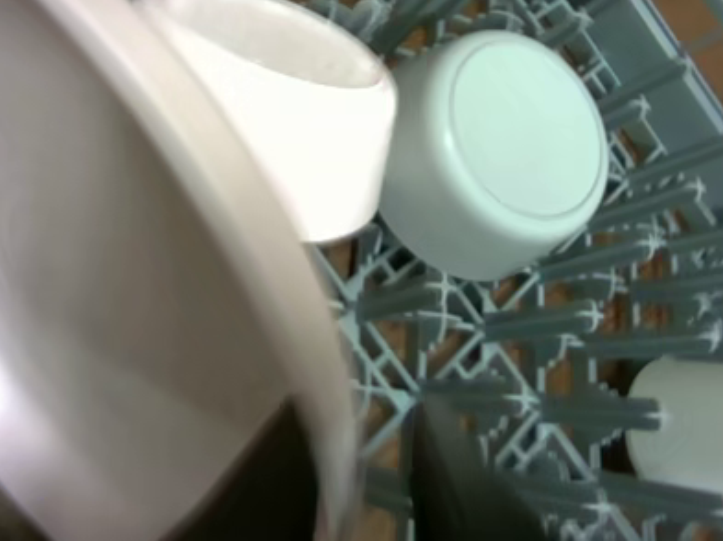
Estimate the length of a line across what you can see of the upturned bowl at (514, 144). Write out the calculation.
Real span ≈ 11.0 cm
Edges: (482, 280), (513, 33)
Span in the image = sqrt((513 - 482)^2 + (280 - 33)^2) = 249 px
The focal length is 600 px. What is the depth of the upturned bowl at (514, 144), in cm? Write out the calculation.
Depth = focal length * real span / span in the image = 600 * 11.0 / 249 = 26.5 cm
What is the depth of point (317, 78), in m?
0.205
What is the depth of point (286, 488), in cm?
6.6
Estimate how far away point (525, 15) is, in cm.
38.6
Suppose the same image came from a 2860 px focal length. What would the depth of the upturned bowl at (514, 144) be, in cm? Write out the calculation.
Depth = focal length * real span / span in the image = 2860 * 11.0 / 249 = 126.3 cm
